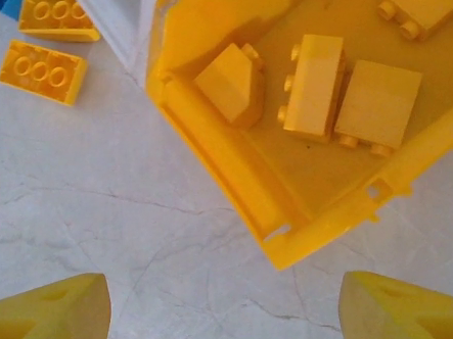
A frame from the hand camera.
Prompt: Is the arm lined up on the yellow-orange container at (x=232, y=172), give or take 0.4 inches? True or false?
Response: false

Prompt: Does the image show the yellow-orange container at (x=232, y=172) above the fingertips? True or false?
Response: true

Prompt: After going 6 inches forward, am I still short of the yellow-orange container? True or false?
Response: false

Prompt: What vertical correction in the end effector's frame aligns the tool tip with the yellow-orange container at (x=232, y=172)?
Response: down 1.0 inches

